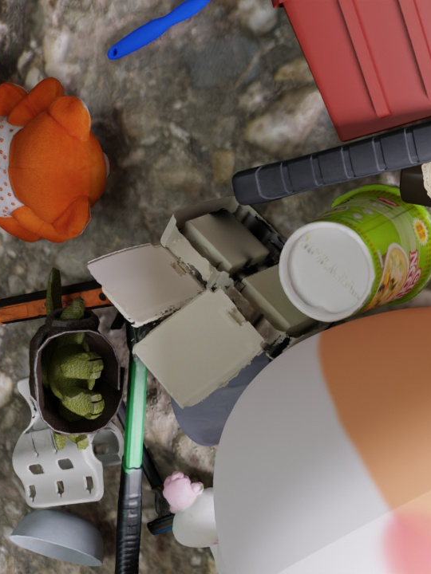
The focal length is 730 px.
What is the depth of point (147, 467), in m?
0.75
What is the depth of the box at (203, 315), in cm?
56.5
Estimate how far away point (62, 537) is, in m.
0.80
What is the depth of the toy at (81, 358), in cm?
67.8
